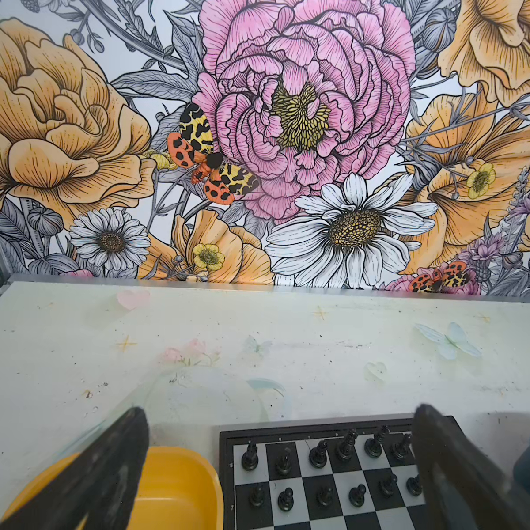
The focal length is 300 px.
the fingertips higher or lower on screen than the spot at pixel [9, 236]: lower
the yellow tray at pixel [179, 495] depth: 11.5 inches
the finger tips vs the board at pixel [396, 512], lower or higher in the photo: higher
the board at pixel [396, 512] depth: 12.2 inches
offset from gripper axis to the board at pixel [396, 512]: right: 4.8 inches, down: 10.8 inches
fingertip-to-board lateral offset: right: 4.8 inches
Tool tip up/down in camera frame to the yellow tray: down
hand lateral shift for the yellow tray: left: 3.9 inches
